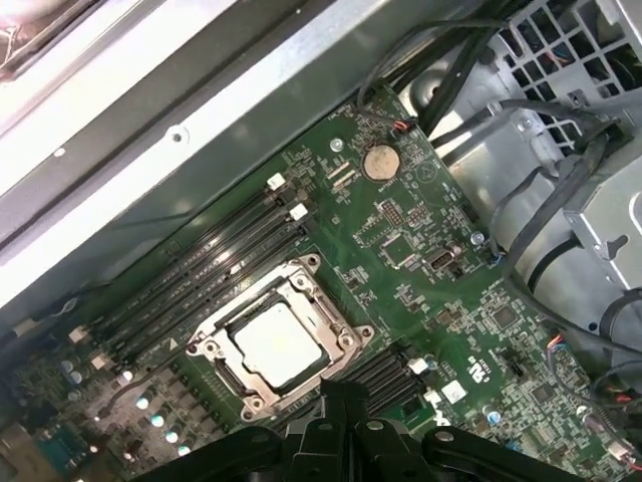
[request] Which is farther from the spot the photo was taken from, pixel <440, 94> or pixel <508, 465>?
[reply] pixel <440, 94>
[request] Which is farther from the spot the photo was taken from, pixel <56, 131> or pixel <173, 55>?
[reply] pixel <56, 131>
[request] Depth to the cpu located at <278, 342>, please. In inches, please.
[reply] about 9.5 inches
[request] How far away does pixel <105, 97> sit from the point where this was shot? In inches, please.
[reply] about 10.0 inches
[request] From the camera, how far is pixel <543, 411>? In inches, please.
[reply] about 10.1 inches
